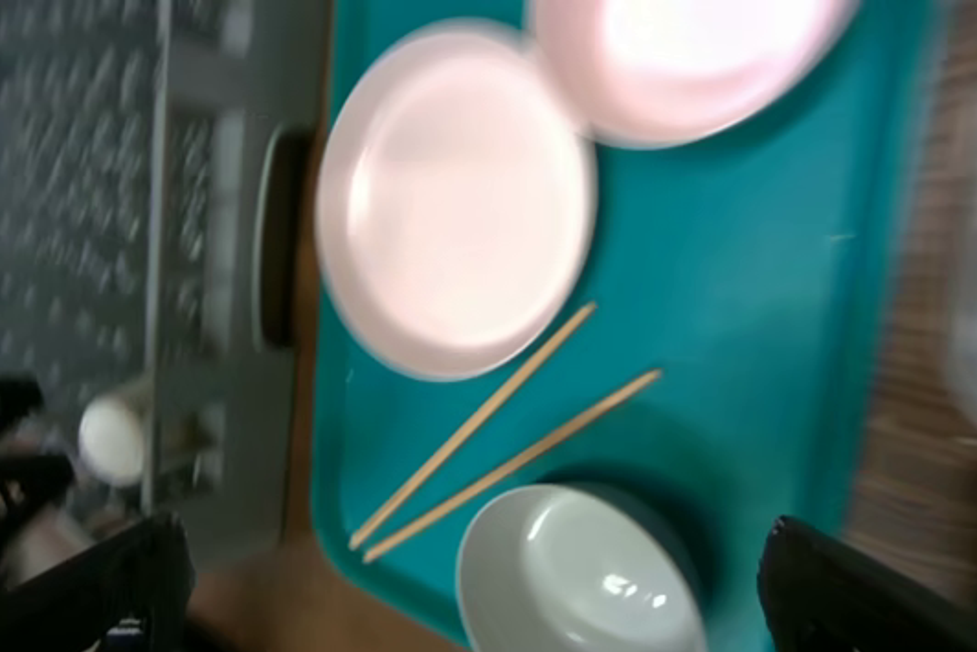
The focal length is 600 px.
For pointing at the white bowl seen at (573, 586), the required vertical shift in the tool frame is down.
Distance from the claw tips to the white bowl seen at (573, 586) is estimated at 24 cm.
